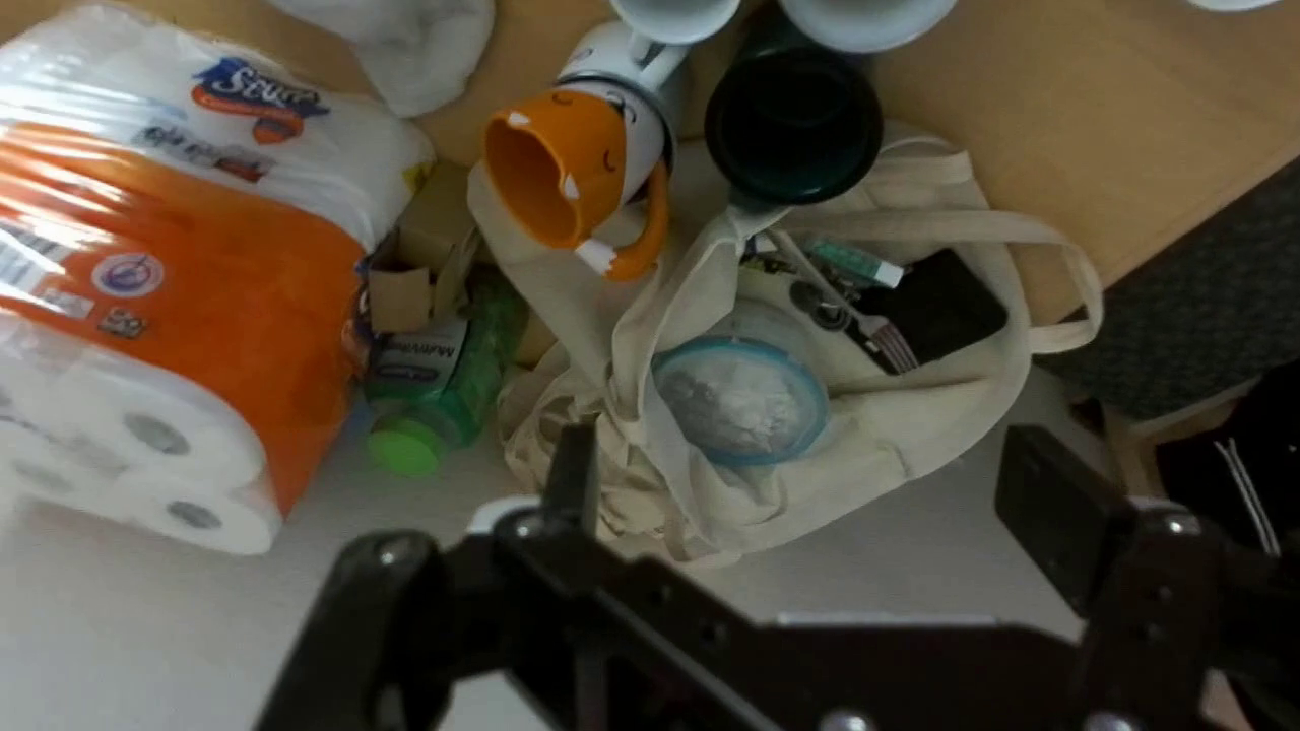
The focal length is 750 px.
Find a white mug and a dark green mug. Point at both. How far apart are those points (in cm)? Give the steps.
White mug: at (878, 34), depth ~ 36.0 cm
Dark green mug: at (792, 120), depth ~ 50.8 cm
Offset in the image plane ~ 1.6 cm
Depth offset = 50.8 - 36.0 = 14.8 cm
Total distance = sqrt(offset in the image plane**2 + depth offset**2) = sqrt(1.6**2 + 14.8**2) = 14.9 cm
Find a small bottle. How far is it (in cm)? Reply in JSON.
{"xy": [435, 377], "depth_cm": 59.8}
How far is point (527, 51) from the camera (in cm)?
52.5
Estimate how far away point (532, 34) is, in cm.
51.6
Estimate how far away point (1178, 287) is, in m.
0.904
